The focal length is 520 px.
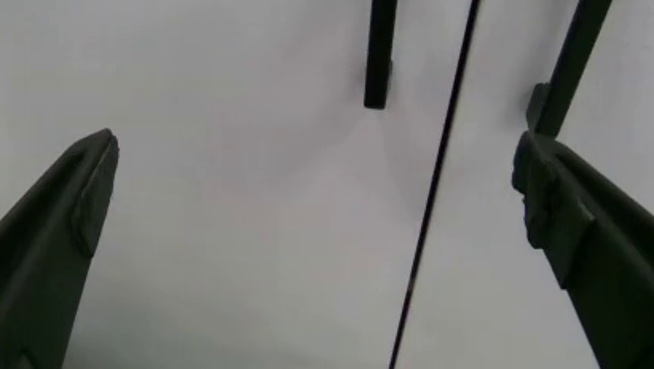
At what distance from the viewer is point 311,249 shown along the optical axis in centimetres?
37.1

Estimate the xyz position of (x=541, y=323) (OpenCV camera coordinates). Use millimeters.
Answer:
(150, 98, 385)

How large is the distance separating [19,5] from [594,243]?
1.015 ft

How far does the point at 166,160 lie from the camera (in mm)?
338

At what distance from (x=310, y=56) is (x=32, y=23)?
16.6 cm

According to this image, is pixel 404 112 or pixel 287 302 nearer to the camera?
pixel 404 112

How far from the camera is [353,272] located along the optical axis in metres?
0.38

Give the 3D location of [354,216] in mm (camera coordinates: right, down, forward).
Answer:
(17, 21, 343)

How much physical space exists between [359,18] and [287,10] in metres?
0.04

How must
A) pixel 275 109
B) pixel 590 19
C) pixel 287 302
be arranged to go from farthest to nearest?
pixel 287 302, pixel 275 109, pixel 590 19

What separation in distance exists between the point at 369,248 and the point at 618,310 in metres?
0.27

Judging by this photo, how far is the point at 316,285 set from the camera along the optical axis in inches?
15.71

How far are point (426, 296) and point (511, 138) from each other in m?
0.15

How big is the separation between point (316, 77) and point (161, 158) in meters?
0.13

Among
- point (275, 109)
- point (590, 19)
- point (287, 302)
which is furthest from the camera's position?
point (287, 302)

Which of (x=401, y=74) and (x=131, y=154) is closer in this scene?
(x=401, y=74)

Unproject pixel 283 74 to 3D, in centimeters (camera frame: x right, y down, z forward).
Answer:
(-2.5, -6.0, 27.9)

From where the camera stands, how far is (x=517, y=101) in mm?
272

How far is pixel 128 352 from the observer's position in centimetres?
53.8

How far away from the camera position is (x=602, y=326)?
0.10m

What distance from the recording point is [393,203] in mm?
330

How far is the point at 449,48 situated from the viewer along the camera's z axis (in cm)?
25.7
